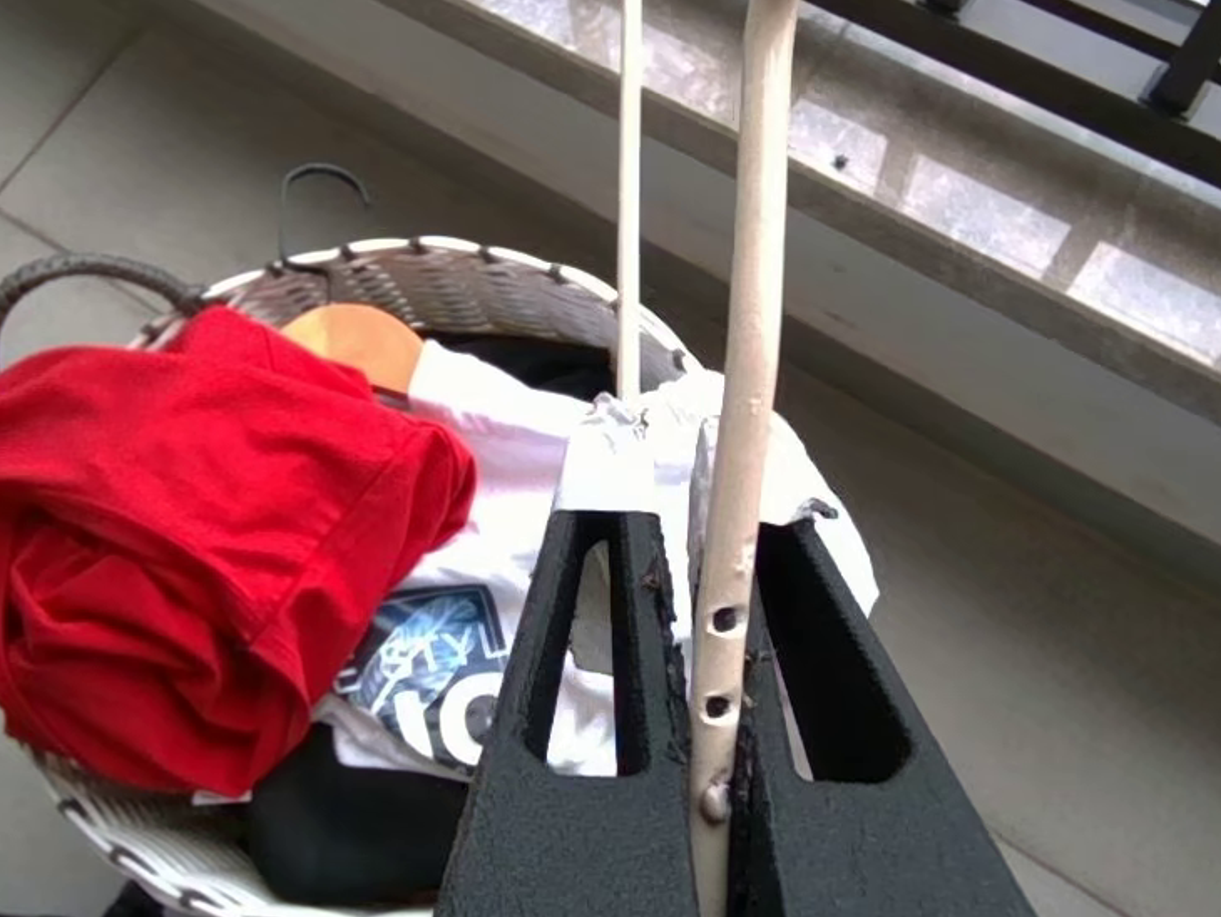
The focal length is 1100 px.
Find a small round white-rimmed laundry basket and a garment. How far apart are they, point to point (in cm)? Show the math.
Small round white-rimmed laundry basket: pixel (459, 286), depth ≈ 57.6 cm
Garment: pixel (176, 504), depth ≈ 43.1 cm
Gap in the image plane ≈ 14.7 cm
Depth gap = 57.6 − 43.1 = 14.5 cm
Distance = √(gap in the image plane² + depth gap²) = √(14.7² + 14.5²) = 20.6 cm
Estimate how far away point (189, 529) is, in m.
0.432
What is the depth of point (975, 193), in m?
0.598
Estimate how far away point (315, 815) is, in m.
0.492
